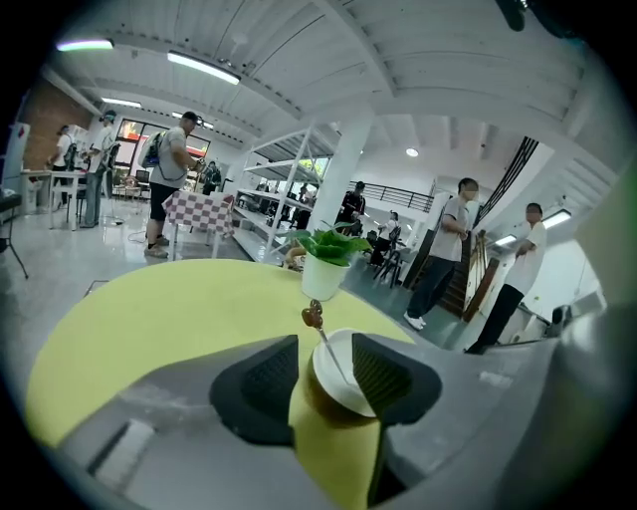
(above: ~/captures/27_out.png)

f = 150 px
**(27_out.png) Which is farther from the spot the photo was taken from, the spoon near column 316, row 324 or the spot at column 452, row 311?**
The spot at column 452, row 311.

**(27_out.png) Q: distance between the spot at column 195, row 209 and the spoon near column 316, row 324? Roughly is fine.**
About 1.8 m.

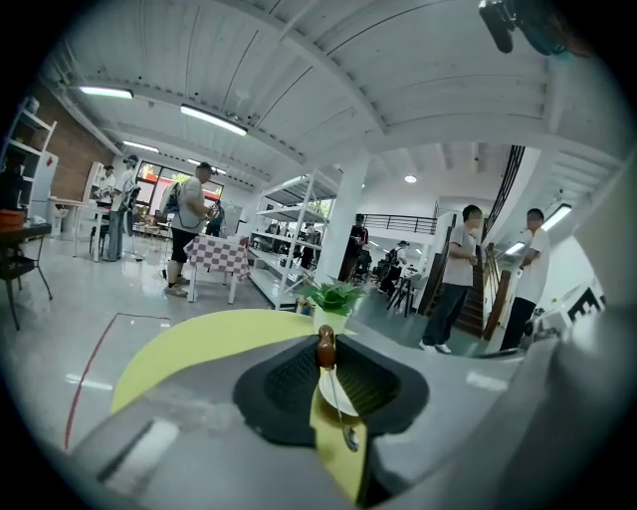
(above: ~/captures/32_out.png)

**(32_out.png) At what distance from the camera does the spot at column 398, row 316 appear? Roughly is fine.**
About 2.3 m.

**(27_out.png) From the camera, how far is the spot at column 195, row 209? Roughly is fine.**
About 1.2 m.

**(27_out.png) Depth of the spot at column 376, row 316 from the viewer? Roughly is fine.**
About 0.4 m.

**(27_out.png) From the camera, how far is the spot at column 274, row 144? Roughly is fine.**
About 2.0 m.

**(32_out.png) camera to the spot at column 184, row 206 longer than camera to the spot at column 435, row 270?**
No.

